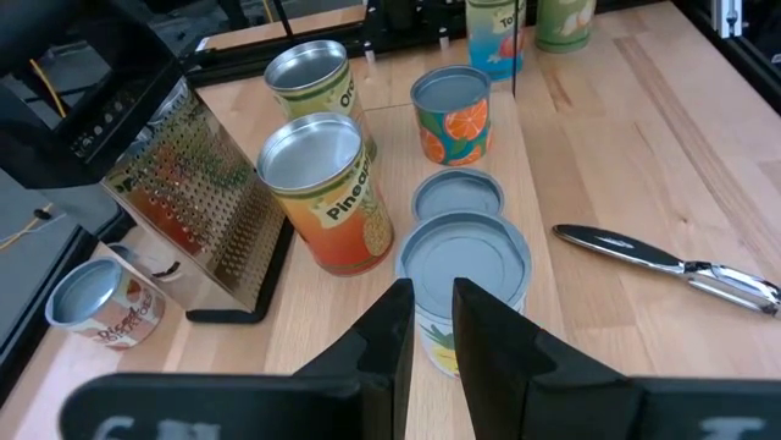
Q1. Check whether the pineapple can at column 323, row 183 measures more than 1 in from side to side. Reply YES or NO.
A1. YES

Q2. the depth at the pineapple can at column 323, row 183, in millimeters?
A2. About 223 mm from the camera.

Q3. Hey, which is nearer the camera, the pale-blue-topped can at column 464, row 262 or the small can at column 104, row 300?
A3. The pale-blue-topped can, I think.

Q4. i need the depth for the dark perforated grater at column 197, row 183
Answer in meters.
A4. It's 0.29 m away.

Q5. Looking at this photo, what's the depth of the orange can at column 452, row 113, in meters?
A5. Roughly 0.30 m from the viewpoint.

